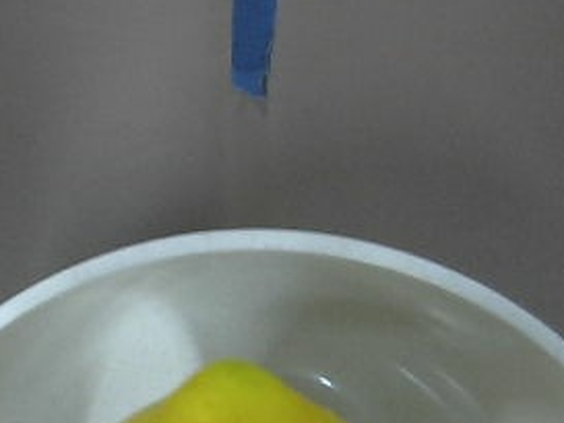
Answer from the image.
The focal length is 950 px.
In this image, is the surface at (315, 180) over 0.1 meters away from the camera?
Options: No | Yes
Yes
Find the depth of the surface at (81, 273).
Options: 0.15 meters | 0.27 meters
0.15 meters
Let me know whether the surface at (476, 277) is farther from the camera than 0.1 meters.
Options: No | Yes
Yes
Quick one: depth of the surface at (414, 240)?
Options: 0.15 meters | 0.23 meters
0.23 meters
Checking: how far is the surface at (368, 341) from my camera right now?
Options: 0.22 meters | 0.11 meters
0.22 meters
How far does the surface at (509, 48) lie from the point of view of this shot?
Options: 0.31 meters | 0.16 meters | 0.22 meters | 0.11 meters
0.22 meters
